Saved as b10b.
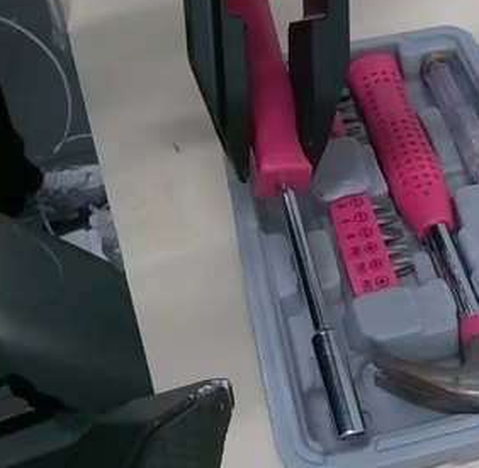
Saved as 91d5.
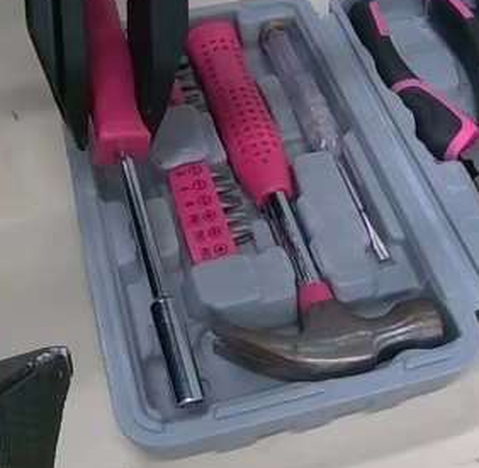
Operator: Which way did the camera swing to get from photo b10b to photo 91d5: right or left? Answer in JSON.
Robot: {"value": "right"}
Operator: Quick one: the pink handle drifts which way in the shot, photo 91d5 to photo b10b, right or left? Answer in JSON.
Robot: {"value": "right"}
